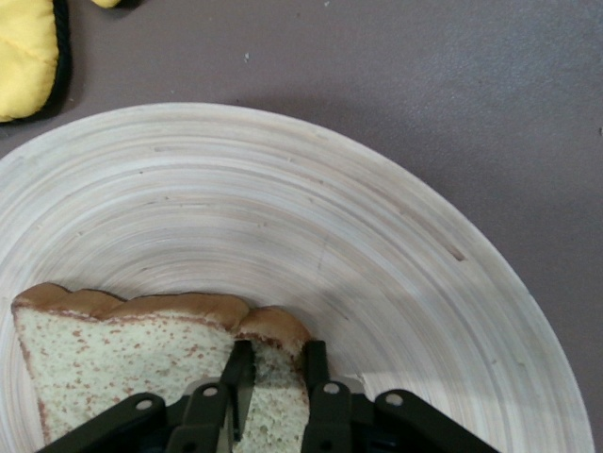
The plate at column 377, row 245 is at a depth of 0.139m.
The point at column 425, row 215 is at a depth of 0.128m.
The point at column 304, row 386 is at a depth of 0.150m.
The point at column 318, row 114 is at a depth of 0.161m.
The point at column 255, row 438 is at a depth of 0.161m.
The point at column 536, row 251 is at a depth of 0.156m.
